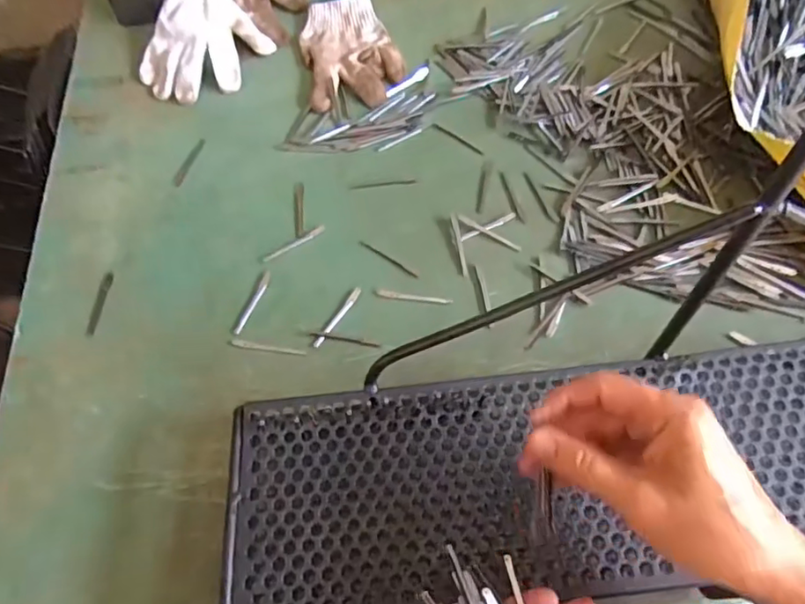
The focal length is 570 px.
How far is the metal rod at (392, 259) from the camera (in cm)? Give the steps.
Edge pixels: (360, 240), (419, 277)
Actual span ≈ 6.5 cm
Span in the image = √((419 - 360)² + (277 - 240)²) = 70 px
Depth = focal length × actual span / span in the image = 570 × 6.5 / 70 = 52.9 cm
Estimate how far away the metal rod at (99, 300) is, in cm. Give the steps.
Edge pixels: (110, 271), (87, 336)
Actual span ≈ 6.4 cm
Span in the image = √((110 - 87)² + (336 - 271)²) = 69 px
Depth = focal length × actual span / span in the image = 570 × 6.4 / 69 = 52.9 cm
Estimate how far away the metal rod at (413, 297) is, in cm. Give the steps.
Edge pixels: (374, 292), (451, 303)
Actual span ≈ 6.9 cm
Span in the image = √((451 - 374)² + (303 - 292)²) = 78 px
Depth = focal length × actual span / span in the image = 570 × 6.9 / 78 = 50.4 cm
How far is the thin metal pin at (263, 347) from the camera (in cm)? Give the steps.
Edge pixels: (229, 341), (305, 355)
Actual span ≈ 6.6 cm
Span in the image = √((305 - 229)² + (355 - 341)²) = 77 px
Depth = focal length × actual span / span in the image = 570 × 6.6 / 77 = 48.9 cm
